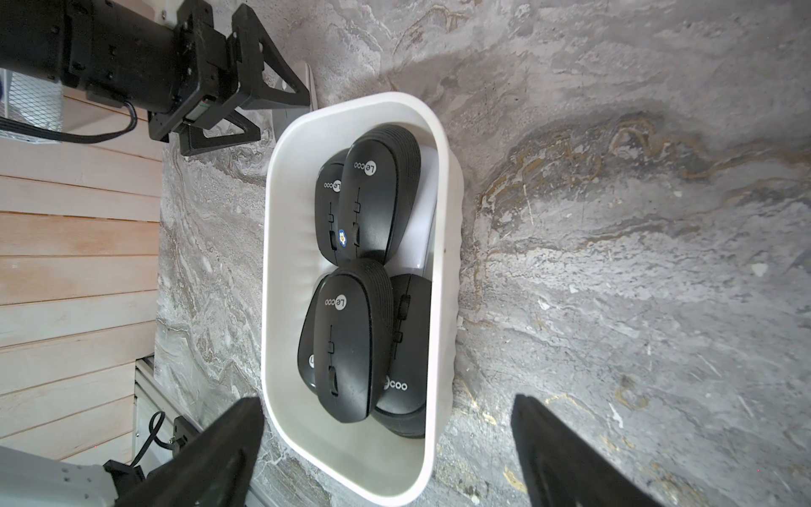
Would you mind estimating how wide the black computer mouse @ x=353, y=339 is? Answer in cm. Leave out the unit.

5.4

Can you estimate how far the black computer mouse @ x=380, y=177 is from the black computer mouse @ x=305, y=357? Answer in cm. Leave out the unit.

14.3

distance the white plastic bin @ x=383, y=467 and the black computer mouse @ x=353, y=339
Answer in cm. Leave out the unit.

9.7

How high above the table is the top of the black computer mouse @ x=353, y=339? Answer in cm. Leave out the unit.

8.2

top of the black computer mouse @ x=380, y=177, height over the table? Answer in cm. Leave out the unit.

5.9

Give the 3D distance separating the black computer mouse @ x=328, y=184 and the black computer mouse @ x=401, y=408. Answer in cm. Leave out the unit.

17.1

